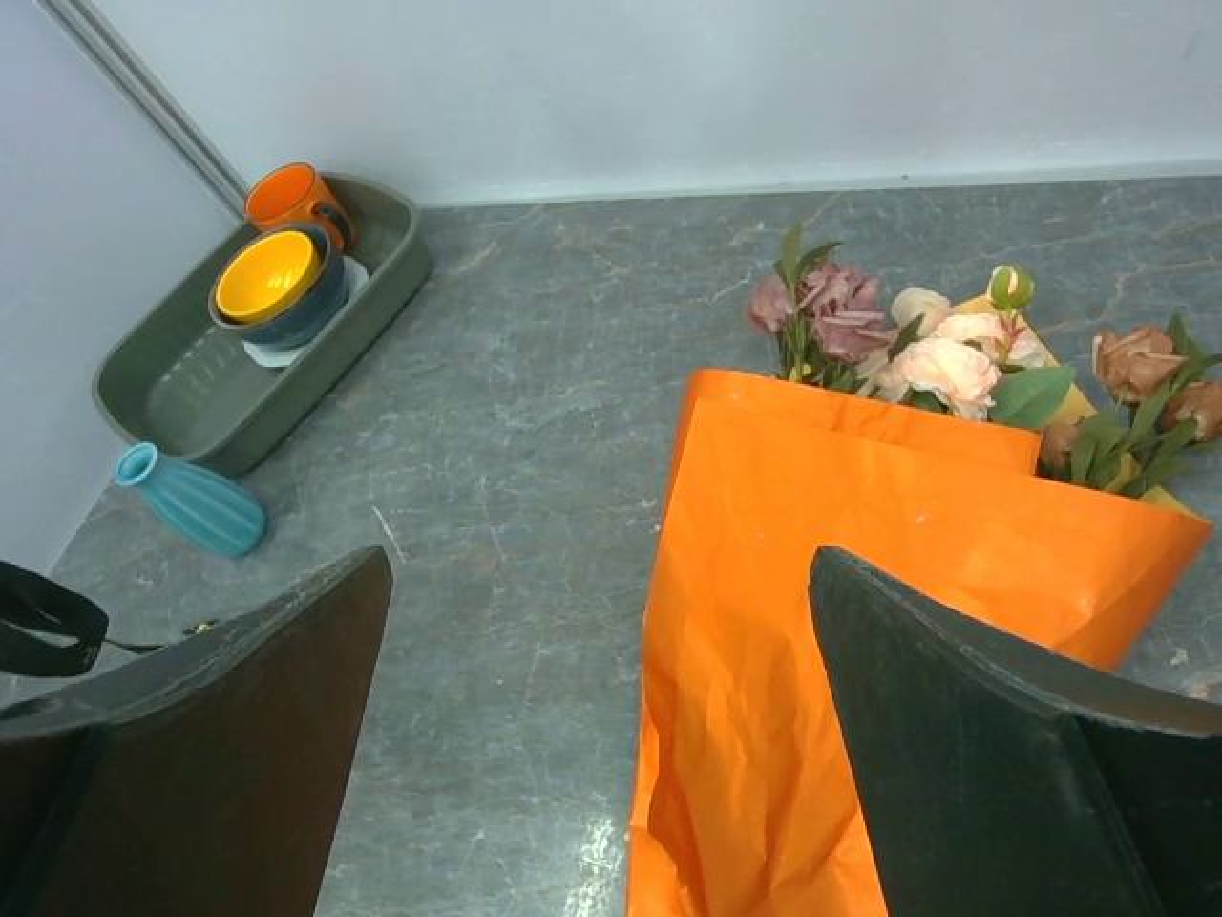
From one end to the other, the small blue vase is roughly 123 mm.
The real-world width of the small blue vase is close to 54 mm.
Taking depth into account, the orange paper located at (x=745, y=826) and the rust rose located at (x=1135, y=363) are 343 mm apart.
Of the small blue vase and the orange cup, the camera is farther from the orange cup.
